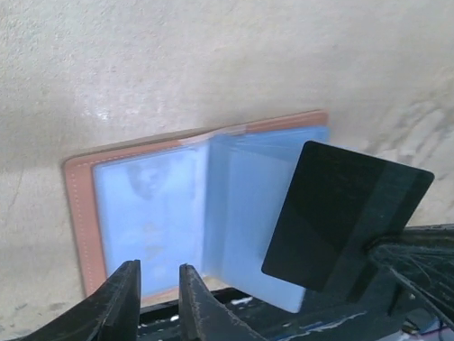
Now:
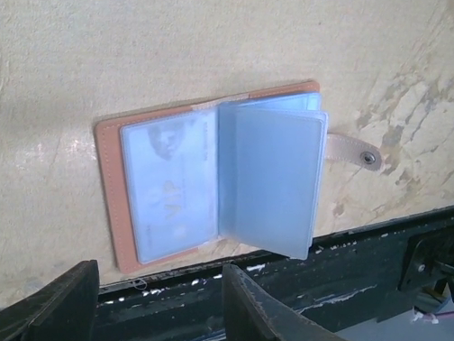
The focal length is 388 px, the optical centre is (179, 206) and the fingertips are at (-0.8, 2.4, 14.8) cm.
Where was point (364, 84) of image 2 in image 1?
[377, 112]
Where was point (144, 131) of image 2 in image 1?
[122, 169]
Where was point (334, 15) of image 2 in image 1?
[352, 37]
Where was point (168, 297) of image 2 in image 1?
[145, 333]
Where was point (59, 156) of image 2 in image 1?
[19, 196]
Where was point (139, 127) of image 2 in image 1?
[116, 165]
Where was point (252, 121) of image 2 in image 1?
[247, 158]
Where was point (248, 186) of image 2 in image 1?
[239, 228]
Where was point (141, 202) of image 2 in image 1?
[116, 243]
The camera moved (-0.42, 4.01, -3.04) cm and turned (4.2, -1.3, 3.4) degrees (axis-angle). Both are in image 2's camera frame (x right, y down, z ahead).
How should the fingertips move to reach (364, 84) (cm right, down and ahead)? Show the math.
Match in image 1: (377, 112)
Lens distortion: small
Corrected for the turn = (377, 112) rotated by (-4.2, 1.3, -3.4) degrees = (380, 129)
Disparity in y = 129 − 84 = 45 px
Pixels from centre = 129 − 206 = -77 px
Depth = (focal length × move down − pixels from centre × move ahead) / disparity = (388 × 4.01 − (-77) × (-3.04)) / 45 = (1555.88 − 234.08) / 45 = 1321.8 / 45 = 29.4 cm
Right of the camera = (x − centre x) × depth / focal length = (364 − 179) × 29.4 / 388 = 14.0 cm
Down from the camera = (y − centre y) × depth / focal length = (84 − 206) × 29.4 / 388 = -9.2 cm
Offset = (right, down, depth) − fingertips = (14.0, -9.2, 29.4) − (-0.8, 2.4, 14.8) = (14.8, -11.6, 14.6) cm
Is that point where the fingertips would close? no
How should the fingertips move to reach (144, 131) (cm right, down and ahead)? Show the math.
Match in image 1: (122, 169)
Lens distortion: small
Corrected for the turn = (122, 169) rotated by (-4.2, 1.3, -3.4) degrees = (130, 201)
Disparity in y = 201 − 131 = 70 px
Pixels from centre = 201 − 206 = -5 px
Depth = (focal length × move down − pixels from centre × move ahead) / disparity = (388 × 4.01 − (-5) × (-3.04)) / 70 = (1555.88 − 15.2) / 70 = 1540.68 / 70 = 22.0 cm
Right of the camera = (x − centre x) × depth / focal length = (144 − 179) × 22.0 / 388 = -2.0 cm
Down from the camera = (y − centre y) × depth / focal length = (131 − 206) × 22.0 / 388 = -4.3 cm
Offset = (right, down, depth) − fingertips = (-2.0, -4.3, 22.0) − (-0.8, 2.4, 14.8) = (-1.2, -6.7, 7.2) cm
Is that point where the fingertips would close? no
